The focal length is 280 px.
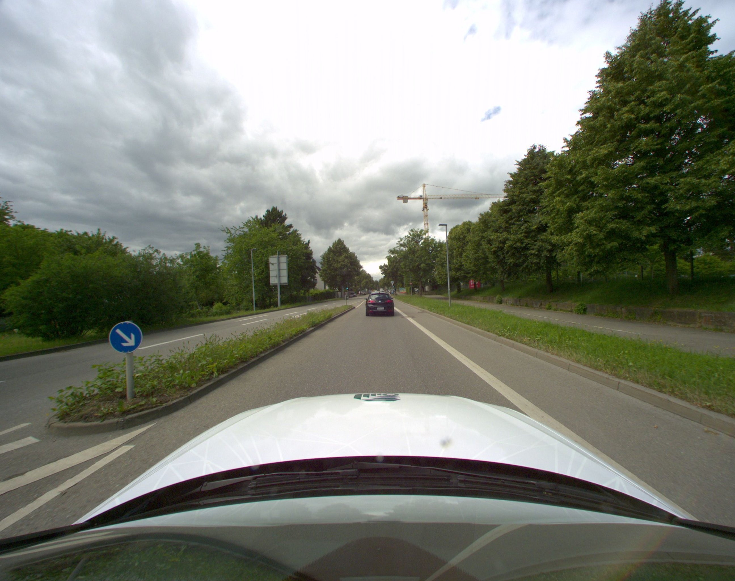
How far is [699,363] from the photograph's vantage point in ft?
13.5

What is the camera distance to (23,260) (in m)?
34.8

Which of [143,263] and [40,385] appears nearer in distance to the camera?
[40,385]

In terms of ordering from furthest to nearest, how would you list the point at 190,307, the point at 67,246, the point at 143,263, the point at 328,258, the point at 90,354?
the point at 328,258
the point at 67,246
the point at 190,307
the point at 143,263
the point at 90,354

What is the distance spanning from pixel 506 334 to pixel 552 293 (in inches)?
655

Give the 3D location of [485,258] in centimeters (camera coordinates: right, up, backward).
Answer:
(1141, 309, -2793)

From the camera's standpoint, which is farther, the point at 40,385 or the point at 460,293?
the point at 460,293

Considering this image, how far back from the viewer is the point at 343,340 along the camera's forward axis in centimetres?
857

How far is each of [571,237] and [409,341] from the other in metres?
10.4

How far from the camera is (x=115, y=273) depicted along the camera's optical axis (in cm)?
1144

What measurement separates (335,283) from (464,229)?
3027 cm

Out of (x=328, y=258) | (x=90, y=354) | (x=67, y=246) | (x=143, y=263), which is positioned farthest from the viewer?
(x=328, y=258)

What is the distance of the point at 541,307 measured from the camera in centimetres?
2053

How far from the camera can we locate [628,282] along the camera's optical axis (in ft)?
53.8

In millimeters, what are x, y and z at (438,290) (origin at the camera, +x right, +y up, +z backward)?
(15473, -288, -64205)

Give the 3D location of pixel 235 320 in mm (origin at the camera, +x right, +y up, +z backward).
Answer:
(-9639, -2156, -19273)

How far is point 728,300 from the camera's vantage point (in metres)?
10.6

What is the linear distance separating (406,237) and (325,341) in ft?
127

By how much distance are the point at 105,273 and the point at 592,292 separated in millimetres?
25523

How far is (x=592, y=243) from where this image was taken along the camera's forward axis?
39.8 ft

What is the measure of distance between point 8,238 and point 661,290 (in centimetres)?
6147

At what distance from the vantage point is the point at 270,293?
36.3 meters

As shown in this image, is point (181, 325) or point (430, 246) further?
point (430, 246)
